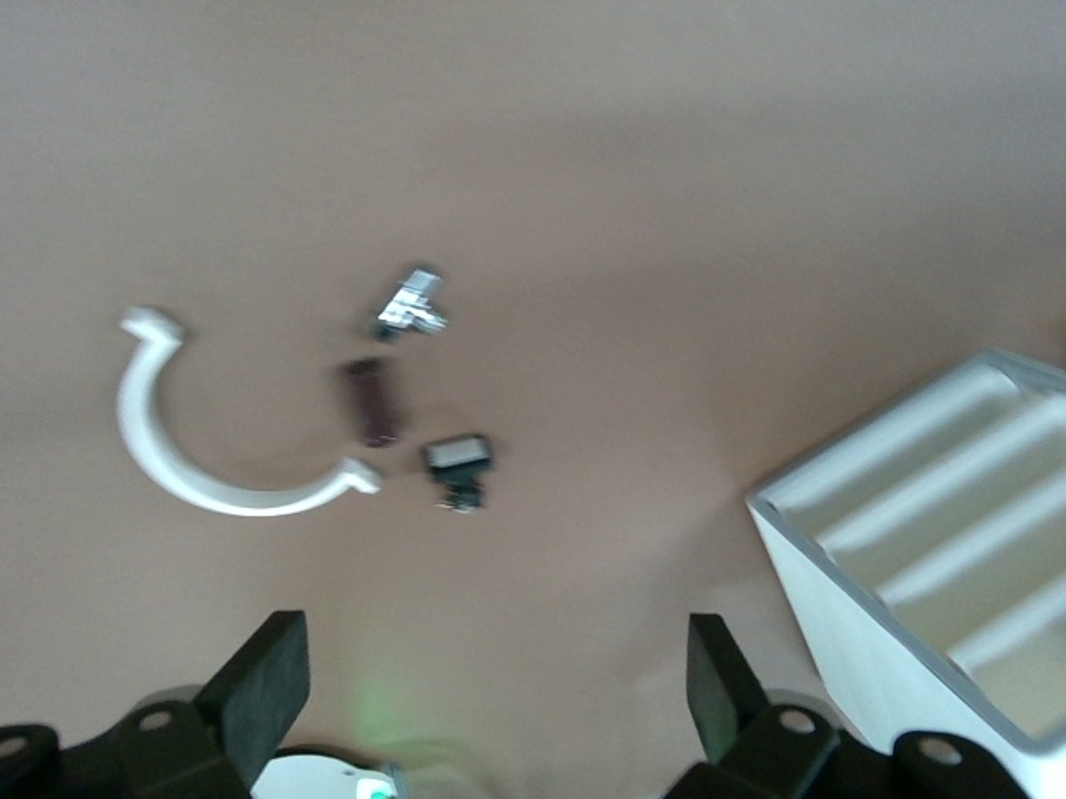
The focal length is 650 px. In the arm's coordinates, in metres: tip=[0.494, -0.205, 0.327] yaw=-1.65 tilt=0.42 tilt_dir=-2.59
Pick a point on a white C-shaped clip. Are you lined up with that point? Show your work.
White C-shaped clip: pixel (160, 333)
Going straight down, the gripper lands at: (403, 313)
Offset right in the picture ≈ -0.155 m
Offset up in the picture ≈ 0.000 m
Picture right, in the arm's axes = (cos(yaw), sin(yaw)) = (cos(-1.65), sin(-1.65)) = (-0.079, -0.997)
Picture up, in the arm's axes = (-sin(yaw), cos(yaw)) = (0.997, -0.079)
Move = offset right × picture right + offset up × picture up = -0.155 × (-0.079, -0.997) + 0.000 × (0.997, -0.079) = (0.012, 0.155) m
Target = tip + move = (0.494, -0.205) + (0.012, 0.155) = (0.506, -0.050) m
Length of the move = √(0.012² + 0.155²) = 0.155 m
Lined up (within 0.02 m)? 0.155 ≥ 0.02, so no
